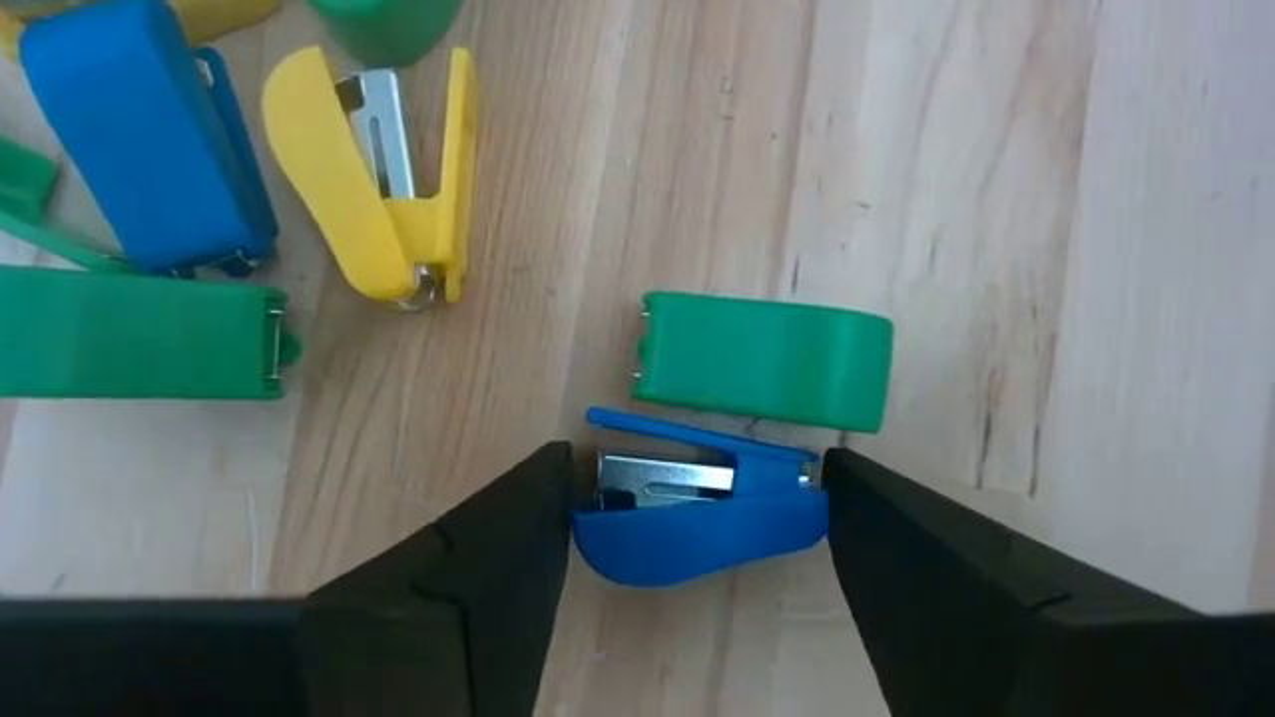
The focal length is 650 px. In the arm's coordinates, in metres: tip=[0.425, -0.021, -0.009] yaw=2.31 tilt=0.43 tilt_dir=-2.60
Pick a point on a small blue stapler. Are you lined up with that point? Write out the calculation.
Small blue stapler: at (702, 510)
Going straight down, the gripper lands at: (702, 471)
Error right in the image ≈ -0.003 m
Error up in the image ≈ -0.004 m
Image right, in the arm's axes = (cos(yaw), sin(yaw)) = (cos(2.31), sin(2.31)) = (-0.674, 0.739)
Image up, in the arm's axes = (-sin(yaw), cos(yaw)) = (-0.739, -0.674)
Move = error right × image right + error up × image up = -0.003 × (-0.674, 0.739) + (-0.004) × (-0.739, -0.674) = (0.005, 0.000) m
New position = tip + move = (0.425, -0.021) + (0.005, 0.000) = (0.430, -0.021) m
Length of the move = √(0.005² + 0.000²) = 0.005 m
Lined up (within 0.02 m)? 0.005 < 0.02, so yes
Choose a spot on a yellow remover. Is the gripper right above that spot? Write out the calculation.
Yellow remover: at (379, 170)
Going straight down, the gripper lands at: (702, 471)
Error right in the image ≈ -0.050 m
Error up in the image ≈ 0.046 m
Image right, in the arm's axes = (cos(yaw), sin(yaw)) = (cos(2.31), sin(2.31)) = (-0.674, 0.739)
Image up, in the arm's axes = (-sin(yaw), cos(yaw)) = (-0.739, -0.674)
Move = error right × image right + error up × image up = -0.050 × (-0.674, 0.739) + 0.046 × (-0.739, -0.674) = (0.000, -0.068) m
New position = tip + move = (0.425, -0.021) + (0.000, -0.068) = (0.425, -0.089) m
Length of the move = √(0.000² + (-0.068)²) = 0.068 m
Lined up (within 0.02 m)? 0.068 ≥ 0.02, so no
